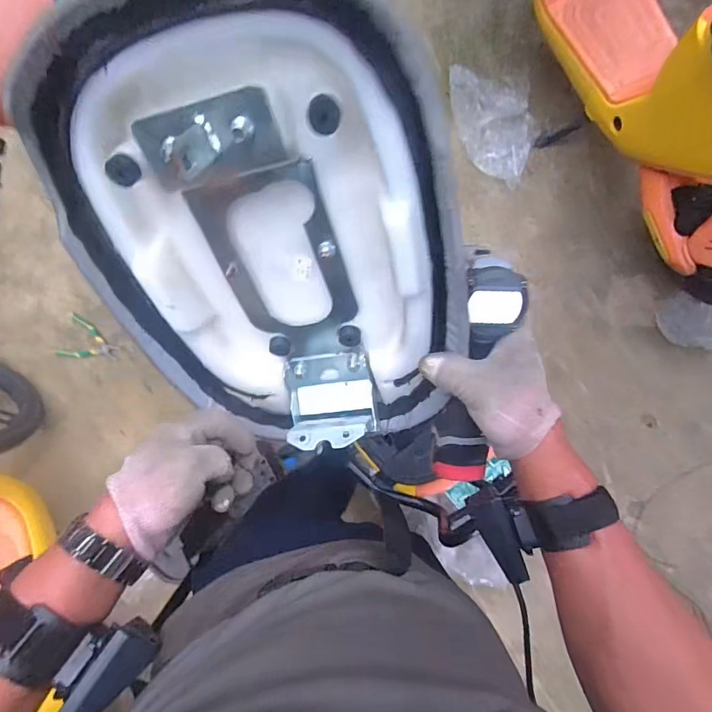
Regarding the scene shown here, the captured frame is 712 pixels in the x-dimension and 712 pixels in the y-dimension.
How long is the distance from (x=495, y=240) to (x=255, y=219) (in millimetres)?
1189

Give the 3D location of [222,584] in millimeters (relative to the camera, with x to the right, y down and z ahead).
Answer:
(-130, 222, 426)

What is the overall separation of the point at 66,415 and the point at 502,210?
1.444m

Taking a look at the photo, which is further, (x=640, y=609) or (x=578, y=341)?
(x=578, y=341)

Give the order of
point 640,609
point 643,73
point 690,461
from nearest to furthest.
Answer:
point 640,609, point 643,73, point 690,461

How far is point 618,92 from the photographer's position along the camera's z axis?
1163 millimetres

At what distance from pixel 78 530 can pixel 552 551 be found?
1.104 ft

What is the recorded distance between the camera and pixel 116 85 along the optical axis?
0.267 m

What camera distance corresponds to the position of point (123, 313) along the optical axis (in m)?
0.361

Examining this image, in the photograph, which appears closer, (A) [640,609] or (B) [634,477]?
(A) [640,609]

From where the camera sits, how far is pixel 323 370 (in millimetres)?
437

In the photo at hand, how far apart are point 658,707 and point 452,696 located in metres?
0.140

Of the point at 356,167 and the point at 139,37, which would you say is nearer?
the point at 139,37

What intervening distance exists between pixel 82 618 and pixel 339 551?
0.191 metres

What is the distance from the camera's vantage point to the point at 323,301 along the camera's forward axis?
37.1cm

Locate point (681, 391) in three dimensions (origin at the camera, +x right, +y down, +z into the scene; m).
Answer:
(0.975, 0.107, 1.312)

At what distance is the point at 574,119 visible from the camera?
4.526 ft

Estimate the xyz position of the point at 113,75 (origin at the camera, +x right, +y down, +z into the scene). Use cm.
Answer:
(-14.5, -16.7, 26.1)

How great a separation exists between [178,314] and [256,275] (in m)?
0.073

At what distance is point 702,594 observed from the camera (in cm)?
119.0

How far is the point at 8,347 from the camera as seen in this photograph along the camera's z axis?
127.9cm

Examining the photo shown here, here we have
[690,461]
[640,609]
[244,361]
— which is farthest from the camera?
[690,461]

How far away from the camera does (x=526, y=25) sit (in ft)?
4.410
